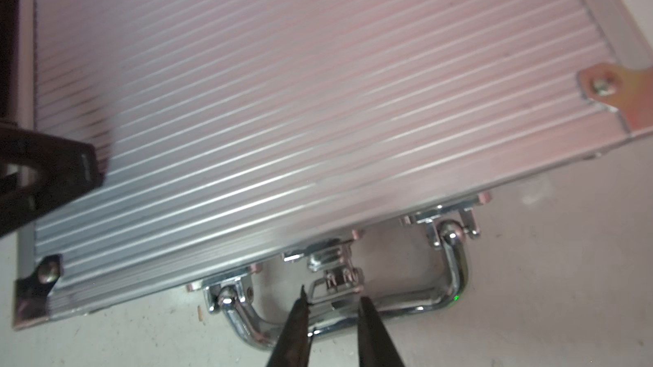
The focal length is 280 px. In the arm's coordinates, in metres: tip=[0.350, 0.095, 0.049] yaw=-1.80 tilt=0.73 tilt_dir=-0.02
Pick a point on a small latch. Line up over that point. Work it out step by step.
Small latch: pixel (336, 278)
Going straight down, the gripper lands at: (340, 303)
Error right in the picture ≈ -0.001 m
Error up in the picture ≈ 0.010 m
Picture right, in the arm's axes = (cos(yaw), sin(yaw)) = (cos(-1.80), sin(-1.80)) = (-0.227, -0.974)
Picture up, in the arm's axes = (-sin(yaw), cos(yaw)) = (0.974, -0.227)
Move = error right * picture right + error up * picture up = -0.001 * (-0.227, -0.974) + 0.010 * (0.974, -0.227) = (0.010, -0.001) m
New position = tip + move = (0.350, 0.095) + (0.010, -0.001) = (0.360, 0.094) m
Length of the move = sqrt(0.010^2 + (-0.001)^2) = 0.010 m
Lined up to begin with (within 0.02 m)? 0.010 < 0.02, so yes
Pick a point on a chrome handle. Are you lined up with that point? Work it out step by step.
Chrome handle: pixel (455, 276)
Going straight down, the gripper lands at: (340, 303)
Error right in the picture ≈ 0.048 m
Error up in the picture ≈ 0.008 m
Picture right, in the arm's axes = (cos(yaw), sin(yaw)) = (cos(-1.80), sin(-1.80)) = (-0.227, -0.974)
Picture up, in the arm's axes = (-sin(yaw), cos(yaw)) = (0.974, -0.227)
Move = error right * picture right + error up * picture up = 0.048 * (-0.227, -0.974) + 0.008 * (0.974, -0.227) = (-0.003, -0.049) m
New position = tip + move = (0.350, 0.095) + (-0.003, -0.049) = (0.347, 0.046) m
Length of the move = sqrt((-0.003)^2 + (-0.049)^2) = 0.049 m
Lined up (within 0.02 m)? 0.049 >= 0.02, so no
